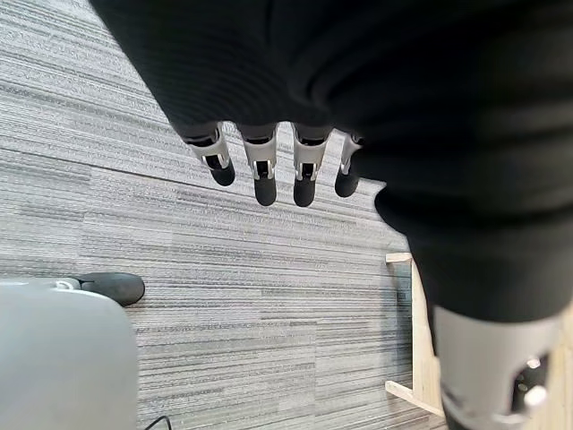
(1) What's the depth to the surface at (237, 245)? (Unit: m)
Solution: 0.623 meters
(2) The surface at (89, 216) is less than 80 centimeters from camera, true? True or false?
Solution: true
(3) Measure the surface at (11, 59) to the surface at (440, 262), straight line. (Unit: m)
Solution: 0.705 meters
